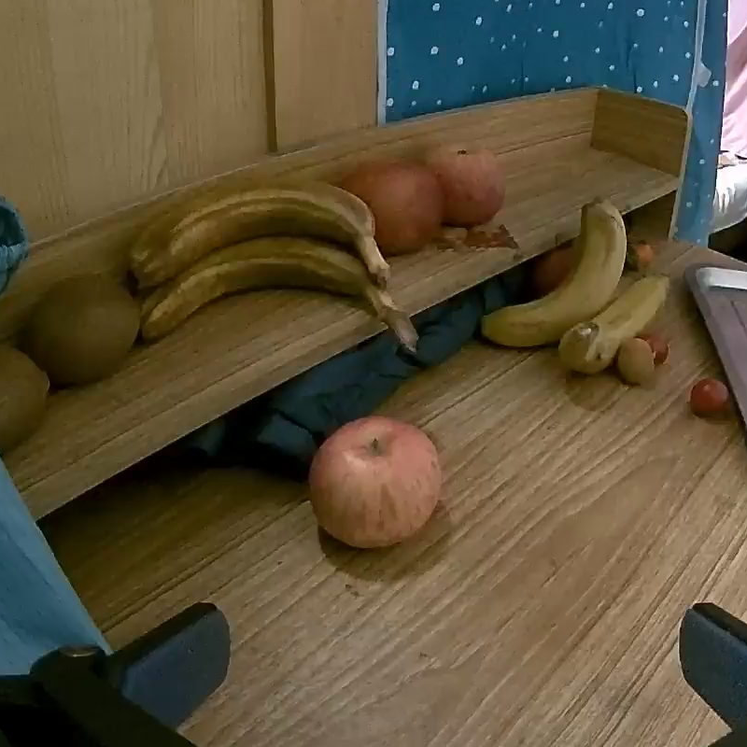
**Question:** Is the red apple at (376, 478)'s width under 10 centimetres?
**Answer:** Yes.

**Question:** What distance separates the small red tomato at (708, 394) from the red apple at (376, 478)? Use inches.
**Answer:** Around 9.4 inches.

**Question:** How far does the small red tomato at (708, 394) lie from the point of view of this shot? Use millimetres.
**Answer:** Around 436 millimetres.

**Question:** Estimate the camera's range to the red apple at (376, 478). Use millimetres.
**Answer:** Around 316 millimetres.

